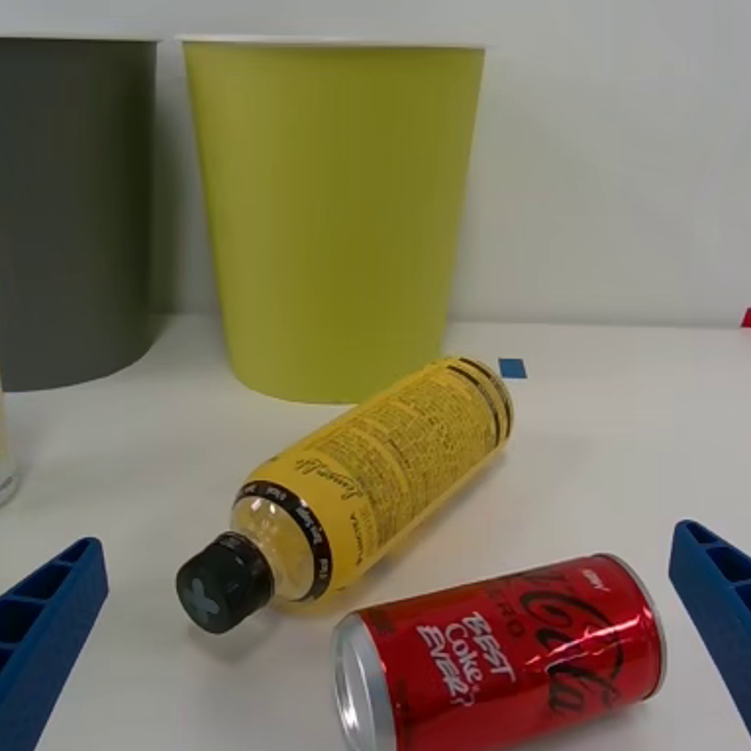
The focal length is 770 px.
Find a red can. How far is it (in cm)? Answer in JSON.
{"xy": [499, 665], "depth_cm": 24.0}
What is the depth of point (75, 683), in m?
0.286
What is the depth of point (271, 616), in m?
0.322
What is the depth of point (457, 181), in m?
0.502
